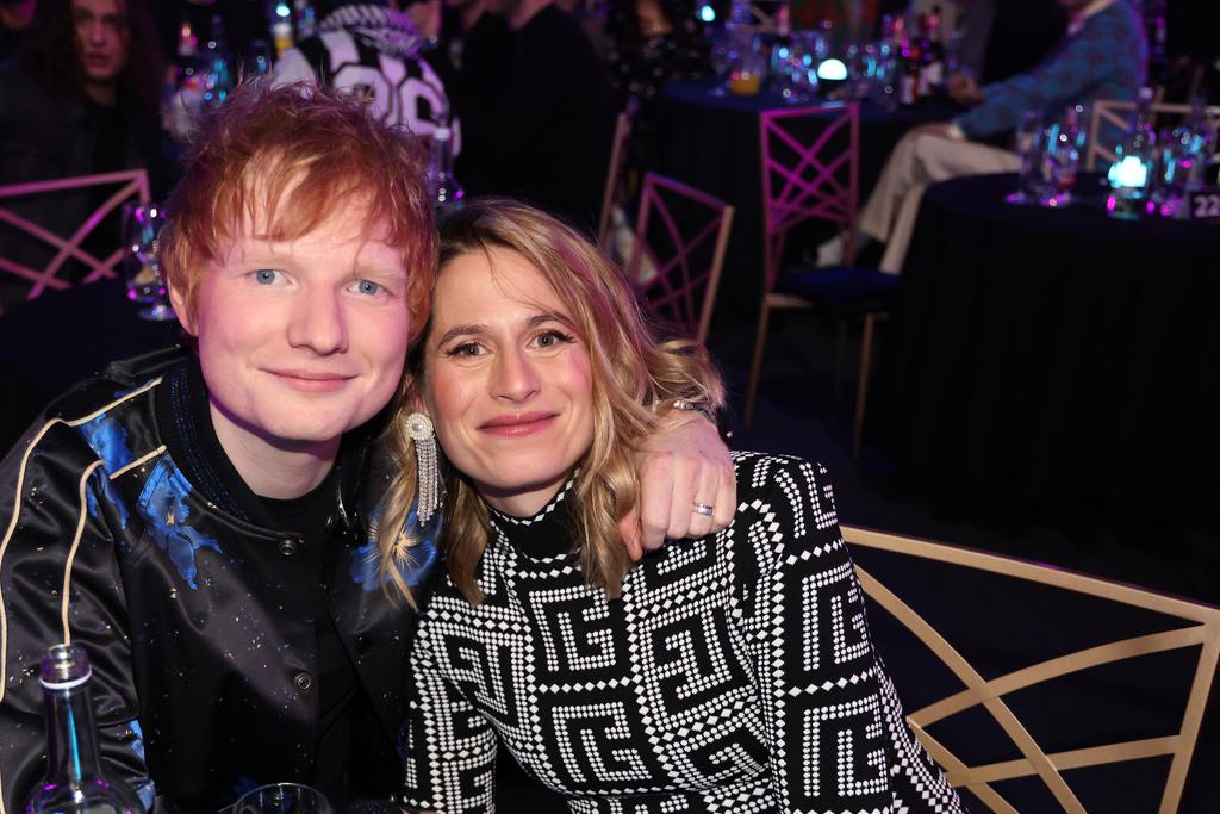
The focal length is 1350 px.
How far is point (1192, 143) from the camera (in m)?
3.822
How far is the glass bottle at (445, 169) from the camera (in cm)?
338.3
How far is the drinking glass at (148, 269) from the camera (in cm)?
298.4
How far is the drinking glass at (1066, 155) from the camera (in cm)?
395.7
